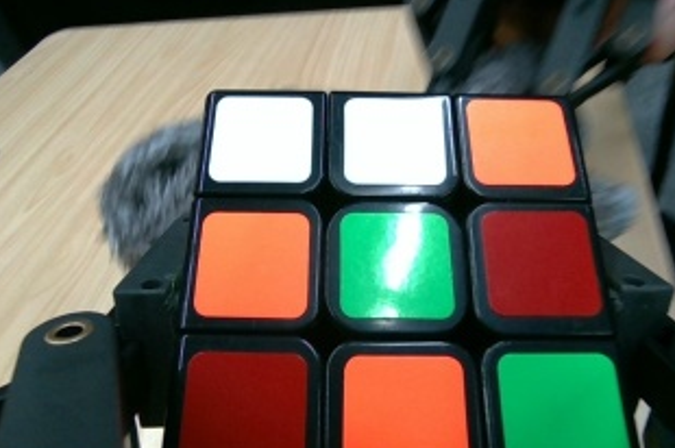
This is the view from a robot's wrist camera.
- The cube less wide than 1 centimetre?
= No.
